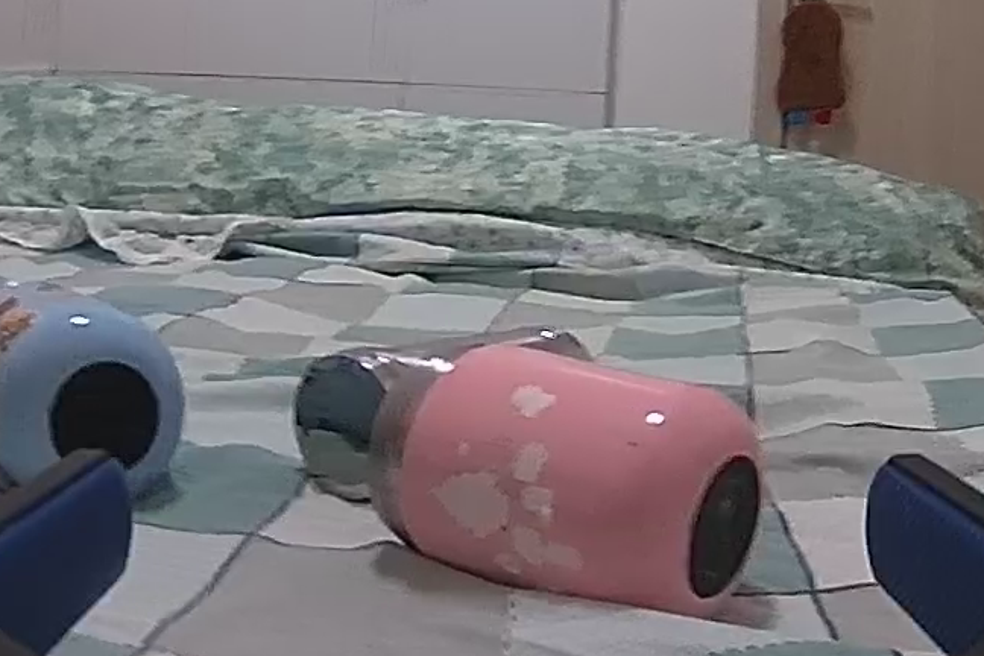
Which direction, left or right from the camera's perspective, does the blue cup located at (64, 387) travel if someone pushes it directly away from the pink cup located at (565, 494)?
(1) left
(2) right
1
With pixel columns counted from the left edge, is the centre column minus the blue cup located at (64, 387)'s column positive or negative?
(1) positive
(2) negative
1
